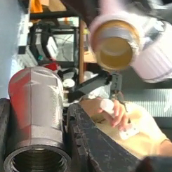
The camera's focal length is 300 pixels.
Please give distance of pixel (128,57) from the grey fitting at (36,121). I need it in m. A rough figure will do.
0.06
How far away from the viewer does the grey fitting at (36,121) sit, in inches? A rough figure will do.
5
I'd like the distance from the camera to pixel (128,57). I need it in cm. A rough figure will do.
15
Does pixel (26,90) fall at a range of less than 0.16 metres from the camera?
Yes.
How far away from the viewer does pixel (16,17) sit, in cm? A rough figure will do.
94
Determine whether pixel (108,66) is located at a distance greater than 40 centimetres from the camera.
No.
